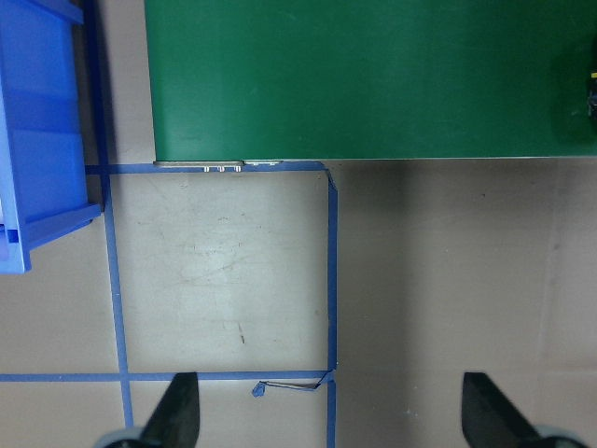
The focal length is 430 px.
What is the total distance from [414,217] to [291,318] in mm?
177

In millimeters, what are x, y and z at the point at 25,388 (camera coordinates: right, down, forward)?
(-322, 190, 503)

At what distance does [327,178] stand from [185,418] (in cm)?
35.1

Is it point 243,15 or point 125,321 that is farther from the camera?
point 125,321

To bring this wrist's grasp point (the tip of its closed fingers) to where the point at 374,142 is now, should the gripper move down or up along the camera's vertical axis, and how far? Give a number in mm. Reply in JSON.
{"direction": "up", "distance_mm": 131}

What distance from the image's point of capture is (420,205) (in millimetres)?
464

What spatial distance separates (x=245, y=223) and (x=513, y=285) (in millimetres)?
305

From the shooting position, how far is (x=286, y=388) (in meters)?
0.505

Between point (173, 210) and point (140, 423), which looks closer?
point (173, 210)

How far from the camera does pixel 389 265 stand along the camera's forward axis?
1.563ft

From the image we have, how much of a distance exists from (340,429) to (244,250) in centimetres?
24.6

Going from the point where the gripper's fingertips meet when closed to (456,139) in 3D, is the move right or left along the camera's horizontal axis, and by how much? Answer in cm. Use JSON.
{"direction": "right", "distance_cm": 12.4}

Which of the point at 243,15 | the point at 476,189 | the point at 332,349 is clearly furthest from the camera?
the point at 332,349

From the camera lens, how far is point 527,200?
18.25 inches

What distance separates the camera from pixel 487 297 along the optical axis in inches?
19.08

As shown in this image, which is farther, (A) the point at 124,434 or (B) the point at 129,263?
(A) the point at 124,434

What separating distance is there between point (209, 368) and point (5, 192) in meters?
0.284

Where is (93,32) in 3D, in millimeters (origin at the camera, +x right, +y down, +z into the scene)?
(-205, -191, 426)

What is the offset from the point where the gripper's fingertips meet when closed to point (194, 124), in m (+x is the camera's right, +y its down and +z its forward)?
(-0.105, -0.146, 0.217)

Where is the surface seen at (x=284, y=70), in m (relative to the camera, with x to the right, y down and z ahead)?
(-0.014, -0.133, 0.369)

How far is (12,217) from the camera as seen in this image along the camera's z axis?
1.057 feet

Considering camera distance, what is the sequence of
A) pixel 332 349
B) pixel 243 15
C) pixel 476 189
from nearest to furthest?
pixel 243 15
pixel 476 189
pixel 332 349

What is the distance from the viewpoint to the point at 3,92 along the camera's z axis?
12.08 inches

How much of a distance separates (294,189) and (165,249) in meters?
0.155

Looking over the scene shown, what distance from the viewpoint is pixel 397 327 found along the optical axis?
491mm

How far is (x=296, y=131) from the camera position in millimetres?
378

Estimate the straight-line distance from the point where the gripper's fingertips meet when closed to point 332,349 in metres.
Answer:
0.346
